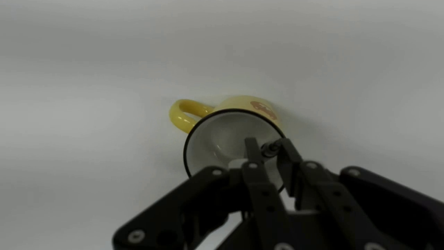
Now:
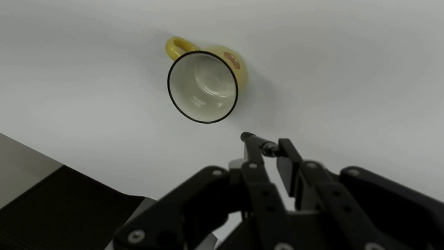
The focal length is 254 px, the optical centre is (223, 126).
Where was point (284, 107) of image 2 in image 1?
[344, 151]
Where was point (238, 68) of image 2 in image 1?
[274, 117]
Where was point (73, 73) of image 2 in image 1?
[62, 177]
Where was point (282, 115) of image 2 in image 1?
[344, 162]
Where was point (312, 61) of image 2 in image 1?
[367, 84]
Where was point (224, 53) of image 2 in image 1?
[252, 103]
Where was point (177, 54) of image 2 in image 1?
[189, 122]
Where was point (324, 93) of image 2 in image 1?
[396, 119]
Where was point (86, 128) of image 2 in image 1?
[91, 239]
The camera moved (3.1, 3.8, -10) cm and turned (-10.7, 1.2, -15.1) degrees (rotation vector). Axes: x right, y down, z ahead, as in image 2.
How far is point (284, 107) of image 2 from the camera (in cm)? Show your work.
In image 1: (344, 151)
Lens distortion: small
With the camera's turn undone = (344, 151) rotated by (10.7, -1.2, 15.1) degrees = (332, 133)
Shift in x = 332 − 284 = 48 px
Pixels from centre = 332 − 223 = 109 px
Depth = (focal length × move right − pixels from centre × move ahead) / shift = (254 × 3.1 − 109 × (-10)) / 48 = (787.4 − (-1090)) / 48 = 1877.4 / 48 = 39.1 cm
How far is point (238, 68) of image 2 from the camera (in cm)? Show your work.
In image 1: (274, 117)
Lens distortion: small
With the camera's turn undone = (274, 117) rotated by (10.7, -1.2, 15.1) degrees = (276, 83)
Shift in x = 276 − 238 = 38 px
Pixels from centre = 276 − 223 = 53 px
Depth = (focal length × move right − pixels from centre × move ahead) / shift = (254 × 3.1 − 53 × (-10)) / 38 = (787.4 − (-530)) / 38 = 1317.4 / 38 = 34.7 cm
